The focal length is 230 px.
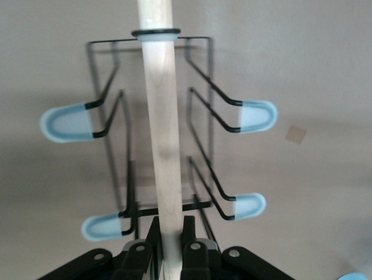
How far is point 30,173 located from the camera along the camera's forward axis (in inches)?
12.74

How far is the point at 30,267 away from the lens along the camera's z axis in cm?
36.7

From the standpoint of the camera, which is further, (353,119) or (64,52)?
(353,119)

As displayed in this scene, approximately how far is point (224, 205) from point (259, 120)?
270 mm

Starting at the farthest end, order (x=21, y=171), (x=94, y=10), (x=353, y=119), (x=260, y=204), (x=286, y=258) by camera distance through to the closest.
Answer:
1. (x=286, y=258)
2. (x=353, y=119)
3. (x=21, y=171)
4. (x=94, y=10)
5. (x=260, y=204)

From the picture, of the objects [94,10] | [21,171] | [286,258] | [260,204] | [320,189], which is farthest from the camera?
[286,258]

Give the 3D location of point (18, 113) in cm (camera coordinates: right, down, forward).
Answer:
(-21.8, -3.5, 29.9)

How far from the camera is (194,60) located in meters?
0.305

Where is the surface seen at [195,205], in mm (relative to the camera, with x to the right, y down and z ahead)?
(15, 95, 334)

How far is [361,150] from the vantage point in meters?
0.372

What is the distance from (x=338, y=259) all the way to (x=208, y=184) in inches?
12.48

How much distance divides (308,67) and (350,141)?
146 mm

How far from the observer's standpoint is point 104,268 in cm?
10.6

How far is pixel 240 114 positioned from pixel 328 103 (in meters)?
0.282

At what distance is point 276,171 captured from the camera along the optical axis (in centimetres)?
36.7

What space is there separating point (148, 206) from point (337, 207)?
0.332m

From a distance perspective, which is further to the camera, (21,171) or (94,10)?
(21,171)

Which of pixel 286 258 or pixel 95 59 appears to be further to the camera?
pixel 286 258

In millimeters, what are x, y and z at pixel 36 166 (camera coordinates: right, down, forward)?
(-210, 37, 322)

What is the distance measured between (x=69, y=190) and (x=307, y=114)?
372mm

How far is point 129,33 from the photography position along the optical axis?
28.6cm

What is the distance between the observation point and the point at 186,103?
31.9 centimetres

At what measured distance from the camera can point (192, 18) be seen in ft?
0.950
